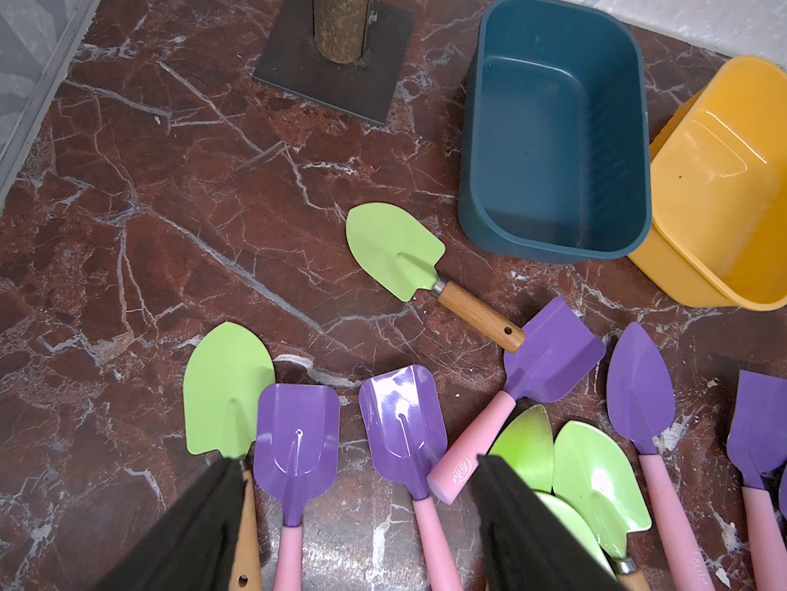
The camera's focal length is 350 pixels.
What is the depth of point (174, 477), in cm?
28.5
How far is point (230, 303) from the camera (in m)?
0.32
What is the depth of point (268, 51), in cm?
37.0
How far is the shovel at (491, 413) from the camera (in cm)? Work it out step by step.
True size: about 20.0 cm
Edge pixels: (428, 477), (583, 322)
Size in the image = sqrt((583 - 428)^2 + (477 - 322)^2) = 219 px
Depth = focal length * true size / size in the image = 350 * 20.0 / 219 = 32.0 cm
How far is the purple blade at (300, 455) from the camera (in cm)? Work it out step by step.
True size: about 6.7 cm
Edge pixels: (255, 454), (337, 457)
Size in the image = sqrt((337 - 255)^2 + (457 - 454)^2) = 82 px
Depth = focal length * true size / size in the image = 350 * 6.7 / 82 = 28.6 cm
